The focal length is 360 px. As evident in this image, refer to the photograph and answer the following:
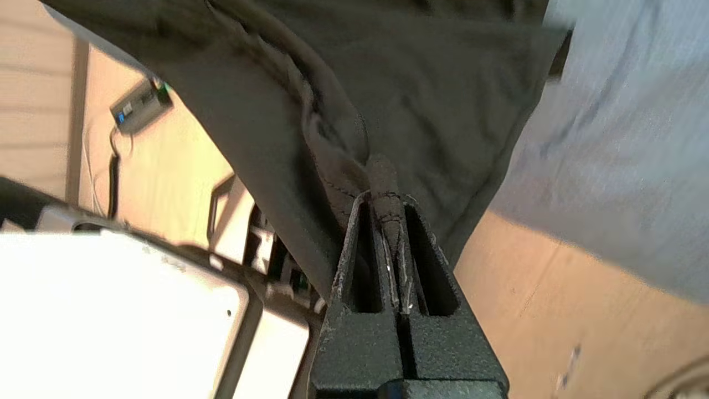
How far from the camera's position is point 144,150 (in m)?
1.178

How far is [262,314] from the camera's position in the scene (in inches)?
13.37

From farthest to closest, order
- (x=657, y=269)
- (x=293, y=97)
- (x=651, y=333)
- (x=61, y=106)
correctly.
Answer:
(x=61, y=106) > (x=651, y=333) > (x=657, y=269) > (x=293, y=97)

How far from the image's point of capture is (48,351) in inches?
11.57

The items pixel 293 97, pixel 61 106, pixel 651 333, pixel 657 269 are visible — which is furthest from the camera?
pixel 61 106

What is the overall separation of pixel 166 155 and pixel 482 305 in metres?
1.040

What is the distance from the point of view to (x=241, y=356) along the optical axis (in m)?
0.342

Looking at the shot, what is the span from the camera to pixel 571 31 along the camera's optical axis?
26.4cm

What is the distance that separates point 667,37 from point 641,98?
0.132ft

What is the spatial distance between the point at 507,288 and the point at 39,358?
2.768 feet

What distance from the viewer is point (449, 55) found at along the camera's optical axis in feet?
0.796

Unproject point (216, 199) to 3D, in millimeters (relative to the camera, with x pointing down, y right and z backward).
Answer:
(-3, -332, -848)

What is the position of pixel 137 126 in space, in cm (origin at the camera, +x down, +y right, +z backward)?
(-23.9, -70.4, -113.8)

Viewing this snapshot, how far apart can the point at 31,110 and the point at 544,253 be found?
155.3 centimetres

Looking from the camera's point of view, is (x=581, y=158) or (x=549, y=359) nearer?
(x=581, y=158)

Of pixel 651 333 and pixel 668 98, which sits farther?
pixel 651 333

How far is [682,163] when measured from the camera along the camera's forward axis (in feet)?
0.850

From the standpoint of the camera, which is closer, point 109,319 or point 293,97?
point 293,97

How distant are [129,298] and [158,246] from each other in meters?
0.079

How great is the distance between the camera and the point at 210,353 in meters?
0.345

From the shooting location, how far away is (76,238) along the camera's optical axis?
0.340 metres

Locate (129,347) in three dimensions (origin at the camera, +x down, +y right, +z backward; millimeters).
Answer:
(133, -206, -320)

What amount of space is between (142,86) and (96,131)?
319mm
